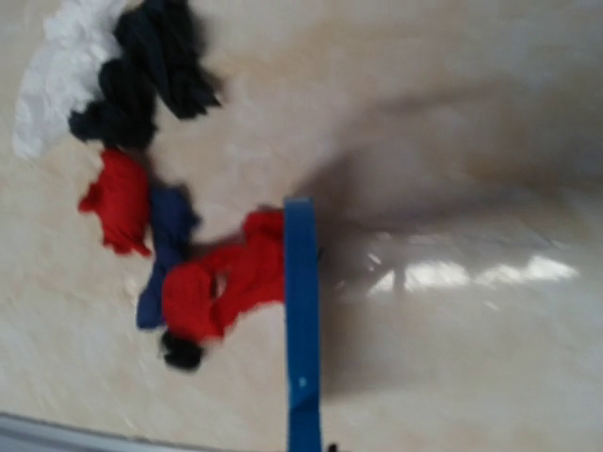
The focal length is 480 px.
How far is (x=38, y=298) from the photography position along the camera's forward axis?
250 mm

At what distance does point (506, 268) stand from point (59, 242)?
20.8 cm

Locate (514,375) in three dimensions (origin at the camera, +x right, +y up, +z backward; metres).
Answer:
(0.083, -0.057, -0.169)

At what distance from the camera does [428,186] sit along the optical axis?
0.16m

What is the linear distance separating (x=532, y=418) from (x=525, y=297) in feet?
0.17

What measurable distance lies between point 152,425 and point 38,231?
0.12 metres

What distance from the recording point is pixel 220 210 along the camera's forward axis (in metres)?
0.19

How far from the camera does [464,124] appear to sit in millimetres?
154

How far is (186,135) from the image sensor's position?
190 mm

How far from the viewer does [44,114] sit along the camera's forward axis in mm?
213

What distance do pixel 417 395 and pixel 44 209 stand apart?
0.652 feet

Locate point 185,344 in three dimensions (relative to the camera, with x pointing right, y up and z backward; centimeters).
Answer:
(-4.9, -5.2, -20.5)

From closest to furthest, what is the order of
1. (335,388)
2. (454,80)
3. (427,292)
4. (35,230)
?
(454,80), (427,292), (335,388), (35,230)

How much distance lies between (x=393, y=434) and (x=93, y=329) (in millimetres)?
159

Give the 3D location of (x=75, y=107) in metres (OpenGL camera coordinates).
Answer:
(-0.101, 0.054, -0.205)

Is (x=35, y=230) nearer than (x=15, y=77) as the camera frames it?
No

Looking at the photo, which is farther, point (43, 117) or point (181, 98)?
point (43, 117)

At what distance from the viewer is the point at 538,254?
15.6 cm

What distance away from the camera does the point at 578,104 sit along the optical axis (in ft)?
0.46

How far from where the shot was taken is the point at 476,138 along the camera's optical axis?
15.4 centimetres

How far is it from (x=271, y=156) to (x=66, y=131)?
10.5 centimetres

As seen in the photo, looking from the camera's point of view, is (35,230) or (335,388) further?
(35,230)

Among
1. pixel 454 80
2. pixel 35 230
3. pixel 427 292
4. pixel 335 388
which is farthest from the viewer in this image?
pixel 35 230
